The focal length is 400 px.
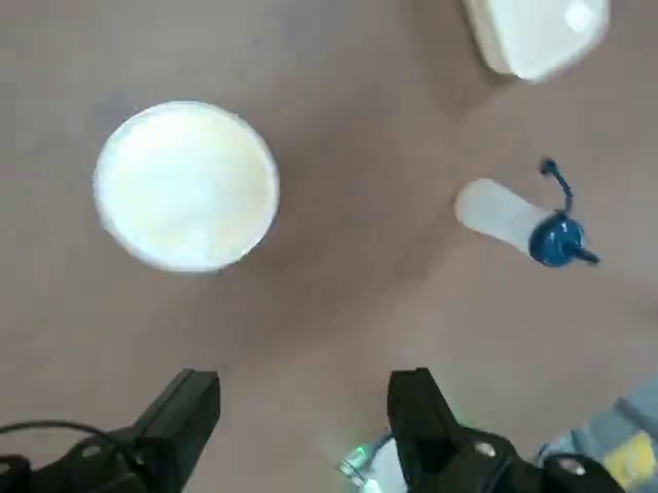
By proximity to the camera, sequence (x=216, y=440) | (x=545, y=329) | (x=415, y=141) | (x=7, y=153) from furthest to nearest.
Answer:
(x=545, y=329), (x=216, y=440), (x=415, y=141), (x=7, y=153)

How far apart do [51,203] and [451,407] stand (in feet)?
2.164

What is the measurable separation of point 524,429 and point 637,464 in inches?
92.70

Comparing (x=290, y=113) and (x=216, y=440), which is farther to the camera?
(x=216, y=440)

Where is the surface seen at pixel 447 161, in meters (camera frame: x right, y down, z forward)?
(0.148, -0.115, 0.510)

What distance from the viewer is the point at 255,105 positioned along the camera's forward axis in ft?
1.407

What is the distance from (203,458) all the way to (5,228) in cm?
41.7

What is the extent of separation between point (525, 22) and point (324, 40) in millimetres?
208

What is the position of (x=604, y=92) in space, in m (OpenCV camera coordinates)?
(0.363, -0.211, 0.527)

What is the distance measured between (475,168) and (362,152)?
0.526ft

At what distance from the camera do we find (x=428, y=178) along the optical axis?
513mm

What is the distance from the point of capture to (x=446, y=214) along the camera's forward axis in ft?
1.771

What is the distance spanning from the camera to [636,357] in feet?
2.522

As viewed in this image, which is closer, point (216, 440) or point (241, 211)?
point (241, 211)

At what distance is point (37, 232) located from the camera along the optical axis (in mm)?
425

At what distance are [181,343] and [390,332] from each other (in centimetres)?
29.4

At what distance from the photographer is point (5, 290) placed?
440 millimetres

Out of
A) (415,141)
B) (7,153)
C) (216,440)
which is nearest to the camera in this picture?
(7,153)

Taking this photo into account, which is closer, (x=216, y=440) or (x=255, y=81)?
(x=255, y=81)

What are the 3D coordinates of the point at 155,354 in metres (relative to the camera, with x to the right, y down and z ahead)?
(-0.229, 0.136, 0.515)

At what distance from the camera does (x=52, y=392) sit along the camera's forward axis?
50.1 centimetres

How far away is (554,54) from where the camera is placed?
0.424 meters

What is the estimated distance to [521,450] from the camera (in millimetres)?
793
